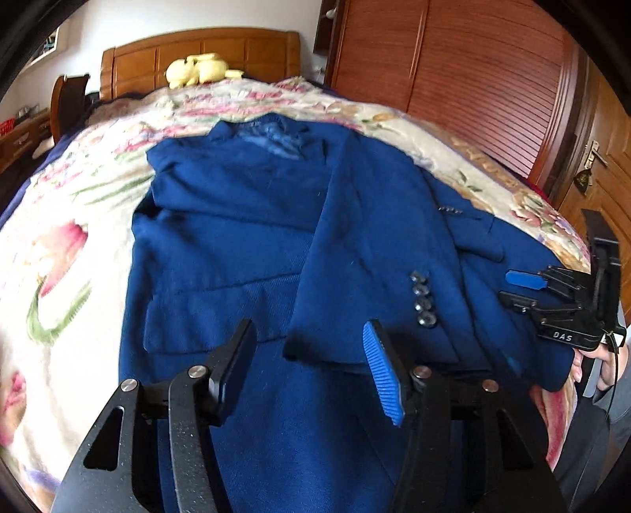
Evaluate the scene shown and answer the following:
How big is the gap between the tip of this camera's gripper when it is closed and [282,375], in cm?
3.0

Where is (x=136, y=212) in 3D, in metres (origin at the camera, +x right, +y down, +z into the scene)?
(-0.174, -0.052, 0.195)

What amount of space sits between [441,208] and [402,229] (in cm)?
10.6

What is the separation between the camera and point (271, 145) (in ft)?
1.16

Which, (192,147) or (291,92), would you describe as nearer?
(192,147)

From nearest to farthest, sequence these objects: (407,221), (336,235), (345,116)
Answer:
(336,235)
(407,221)
(345,116)

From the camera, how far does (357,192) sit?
249 millimetres

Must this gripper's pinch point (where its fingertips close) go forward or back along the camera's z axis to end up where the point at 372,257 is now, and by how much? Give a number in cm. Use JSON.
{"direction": "forward", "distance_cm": 5.3}

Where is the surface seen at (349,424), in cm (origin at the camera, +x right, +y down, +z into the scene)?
(2.0, 8.0, 10.3)

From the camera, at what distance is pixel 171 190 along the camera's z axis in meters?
0.21

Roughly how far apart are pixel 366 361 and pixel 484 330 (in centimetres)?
10.5

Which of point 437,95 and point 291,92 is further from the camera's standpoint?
point 291,92

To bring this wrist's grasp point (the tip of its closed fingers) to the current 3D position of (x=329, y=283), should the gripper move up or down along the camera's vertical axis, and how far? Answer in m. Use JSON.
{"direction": "up", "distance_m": 0.023}

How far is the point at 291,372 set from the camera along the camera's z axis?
120 mm

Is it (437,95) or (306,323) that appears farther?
(437,95)

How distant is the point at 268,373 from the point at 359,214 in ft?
0.53

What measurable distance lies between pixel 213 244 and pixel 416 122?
2.309 feet

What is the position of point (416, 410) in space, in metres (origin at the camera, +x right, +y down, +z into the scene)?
(0.032, 0.044, 0.059)

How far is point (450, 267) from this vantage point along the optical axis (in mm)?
182

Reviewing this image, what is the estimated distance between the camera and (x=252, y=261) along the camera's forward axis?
0.17 m

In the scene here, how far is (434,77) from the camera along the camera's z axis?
2.173 feet

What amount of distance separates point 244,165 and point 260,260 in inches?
6.36

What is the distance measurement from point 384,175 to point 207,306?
26.6 centimetres

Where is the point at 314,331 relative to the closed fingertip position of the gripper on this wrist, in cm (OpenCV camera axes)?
(0.3, 0.2, 0.1)

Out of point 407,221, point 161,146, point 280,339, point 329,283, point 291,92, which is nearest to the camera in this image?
point 280,339

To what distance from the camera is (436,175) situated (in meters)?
0.42

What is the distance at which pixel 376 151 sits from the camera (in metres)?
0.35
